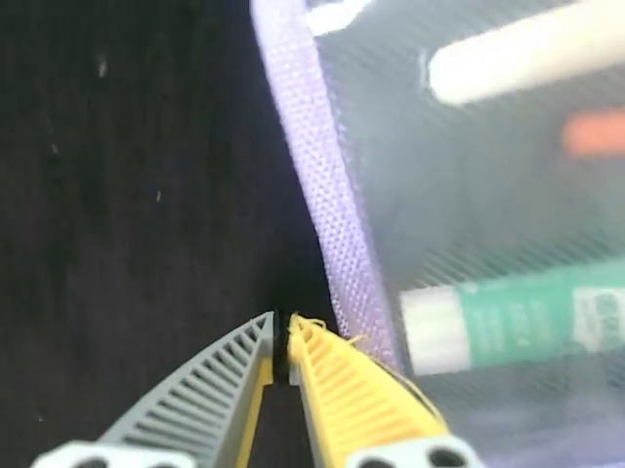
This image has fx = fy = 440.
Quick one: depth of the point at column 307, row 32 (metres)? 0.12 meters
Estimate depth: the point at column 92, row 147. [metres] 0.14 meters
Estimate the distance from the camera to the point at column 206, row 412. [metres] 0.09 meters
